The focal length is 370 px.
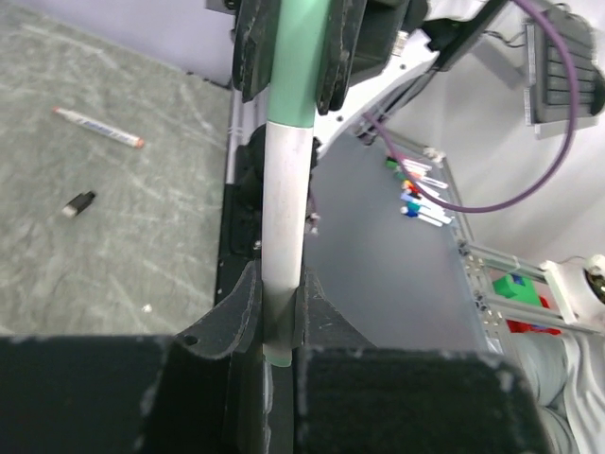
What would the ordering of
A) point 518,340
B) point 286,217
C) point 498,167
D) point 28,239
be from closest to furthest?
point 286,217 < point 28,239 < point 518,340 < point 498,167

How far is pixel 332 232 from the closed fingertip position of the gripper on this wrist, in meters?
0.462

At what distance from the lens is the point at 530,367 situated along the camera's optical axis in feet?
2.497

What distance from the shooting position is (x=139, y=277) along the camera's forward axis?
416mm

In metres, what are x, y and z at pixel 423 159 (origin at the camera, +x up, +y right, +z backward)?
(0.168, 0.292, -0.886)

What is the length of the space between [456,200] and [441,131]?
8.10 inches

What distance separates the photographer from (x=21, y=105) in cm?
45.2

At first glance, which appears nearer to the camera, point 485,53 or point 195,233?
point 195,233

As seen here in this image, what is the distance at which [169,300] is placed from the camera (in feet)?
1.379

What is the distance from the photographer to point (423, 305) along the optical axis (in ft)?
2.060

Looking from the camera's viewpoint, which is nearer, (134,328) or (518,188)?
(134,328)

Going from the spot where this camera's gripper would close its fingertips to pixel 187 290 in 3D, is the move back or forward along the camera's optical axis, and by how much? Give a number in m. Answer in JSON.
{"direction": "forward", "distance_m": 0.287}

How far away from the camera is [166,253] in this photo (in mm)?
448

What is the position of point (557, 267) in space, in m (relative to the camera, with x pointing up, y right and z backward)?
(-0.087, 0.592, -0.847)

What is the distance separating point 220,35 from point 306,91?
645 mm

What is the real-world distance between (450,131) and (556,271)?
0.420 metres

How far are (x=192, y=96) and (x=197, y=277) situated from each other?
0.327 metres

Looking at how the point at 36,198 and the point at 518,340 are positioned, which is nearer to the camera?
the point at 36,198

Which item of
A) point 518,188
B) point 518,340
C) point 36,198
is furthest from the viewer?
point 518,188

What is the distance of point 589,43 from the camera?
2.110 feet

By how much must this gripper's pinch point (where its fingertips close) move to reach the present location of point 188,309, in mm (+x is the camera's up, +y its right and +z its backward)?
(-75, -124, -277)

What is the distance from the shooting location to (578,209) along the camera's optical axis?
125.2 centimetres

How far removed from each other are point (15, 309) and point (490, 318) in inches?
28.33

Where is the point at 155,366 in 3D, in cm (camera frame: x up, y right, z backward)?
(-1.2, -1.3, -3.2)

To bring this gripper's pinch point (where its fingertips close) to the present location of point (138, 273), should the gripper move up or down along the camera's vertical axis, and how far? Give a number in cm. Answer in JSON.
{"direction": "down", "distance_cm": 3.3}

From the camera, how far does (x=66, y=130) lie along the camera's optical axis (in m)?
0.465

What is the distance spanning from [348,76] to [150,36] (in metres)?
0.682
